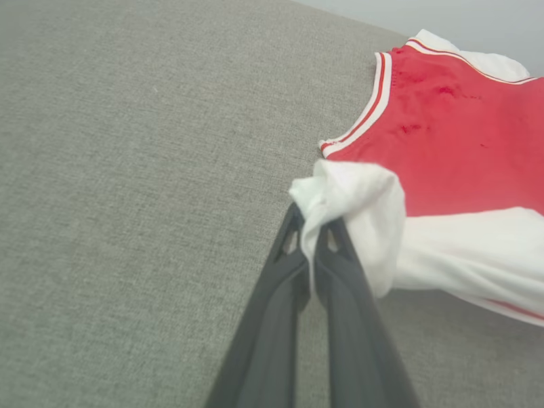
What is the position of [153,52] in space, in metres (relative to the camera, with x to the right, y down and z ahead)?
(-0.097, -0.125, 0.284)

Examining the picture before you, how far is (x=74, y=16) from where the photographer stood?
1.030 ft

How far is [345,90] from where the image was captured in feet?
0.909

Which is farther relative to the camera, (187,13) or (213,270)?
(187,13)

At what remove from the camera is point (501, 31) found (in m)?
0.498

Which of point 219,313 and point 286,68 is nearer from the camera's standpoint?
point 219,313

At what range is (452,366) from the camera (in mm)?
162

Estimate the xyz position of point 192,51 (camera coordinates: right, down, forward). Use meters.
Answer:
(-0.067, -0.130, 0.289)

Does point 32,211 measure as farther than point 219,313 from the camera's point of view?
Yes

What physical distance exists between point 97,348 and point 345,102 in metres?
0.227

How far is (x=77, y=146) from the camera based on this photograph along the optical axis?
218mm

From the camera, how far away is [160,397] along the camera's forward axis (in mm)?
151

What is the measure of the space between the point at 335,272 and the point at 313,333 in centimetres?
9.8

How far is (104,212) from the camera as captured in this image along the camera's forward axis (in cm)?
19.4

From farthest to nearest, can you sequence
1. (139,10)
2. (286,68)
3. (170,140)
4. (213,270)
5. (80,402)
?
(139,10) → (286,68) → (170,140) → (213,270) → (80,402)

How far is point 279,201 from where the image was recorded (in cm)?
20.4

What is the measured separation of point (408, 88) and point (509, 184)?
0.122m

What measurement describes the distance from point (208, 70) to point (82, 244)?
0.164 meters

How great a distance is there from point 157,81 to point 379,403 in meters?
0.262

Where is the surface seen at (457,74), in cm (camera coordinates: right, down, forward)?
(18.1, -12.8, 29.5)

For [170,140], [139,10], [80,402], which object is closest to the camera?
[80,402]

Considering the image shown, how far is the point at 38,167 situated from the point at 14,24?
18.5 centimetres

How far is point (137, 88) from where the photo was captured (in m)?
0.254
